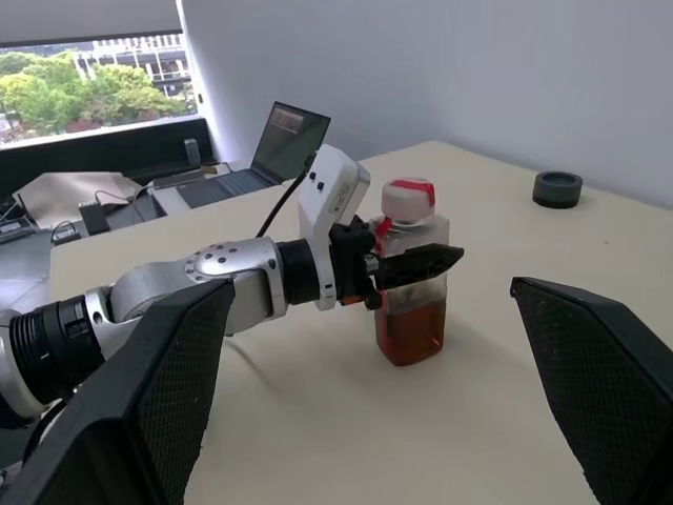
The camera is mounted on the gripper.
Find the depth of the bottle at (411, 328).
I'd say 34.3cm.
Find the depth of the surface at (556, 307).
I'd say 8.3cm.
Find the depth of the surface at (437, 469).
I'd say 28.1cm.
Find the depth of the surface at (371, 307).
I'd say 32.0cm.
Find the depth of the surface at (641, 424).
I'd say 6.1cm.
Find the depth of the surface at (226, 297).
I'd say 9.7cm.
